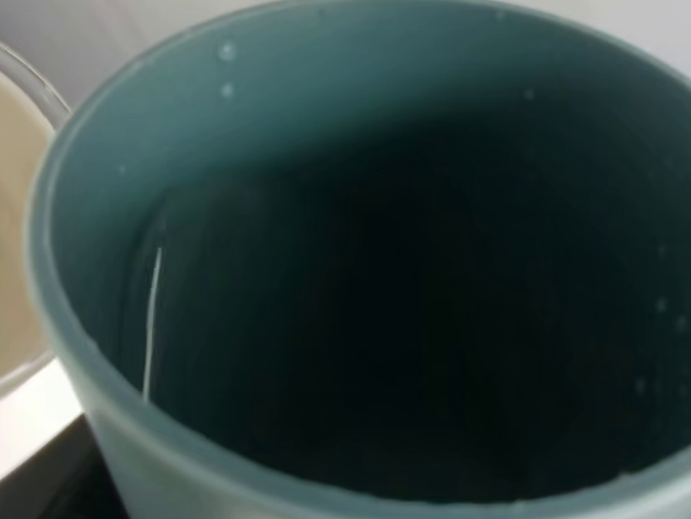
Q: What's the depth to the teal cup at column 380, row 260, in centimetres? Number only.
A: 13.9
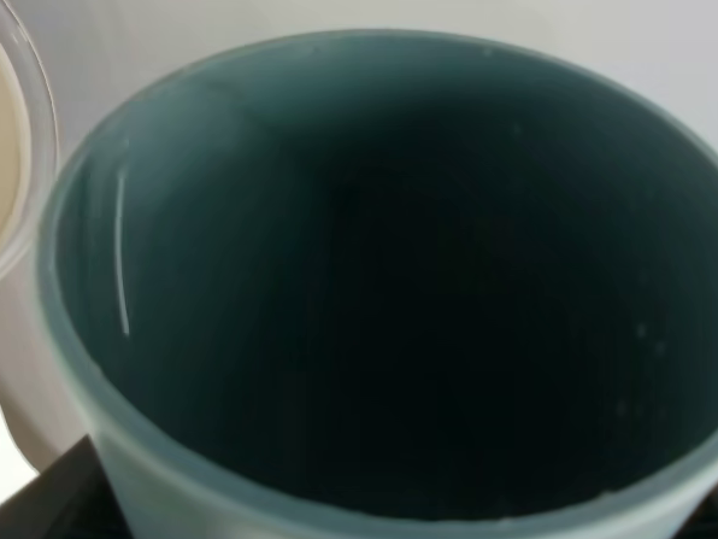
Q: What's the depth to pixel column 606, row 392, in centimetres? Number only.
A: 11.1
